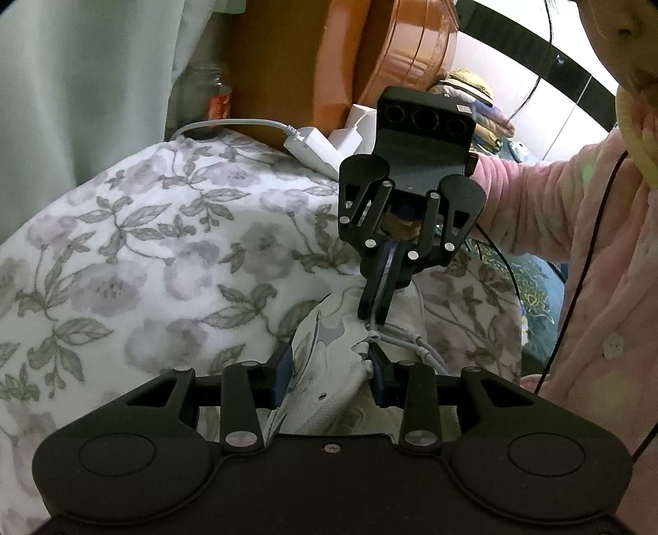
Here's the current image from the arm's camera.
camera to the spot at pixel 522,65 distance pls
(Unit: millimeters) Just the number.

1426

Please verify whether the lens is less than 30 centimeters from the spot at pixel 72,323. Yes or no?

Yes.

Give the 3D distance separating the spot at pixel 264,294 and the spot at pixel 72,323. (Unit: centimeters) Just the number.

17

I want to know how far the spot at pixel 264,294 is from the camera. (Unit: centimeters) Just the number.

26

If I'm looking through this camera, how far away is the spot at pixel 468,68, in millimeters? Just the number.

1595

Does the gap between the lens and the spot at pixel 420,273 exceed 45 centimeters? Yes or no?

No.

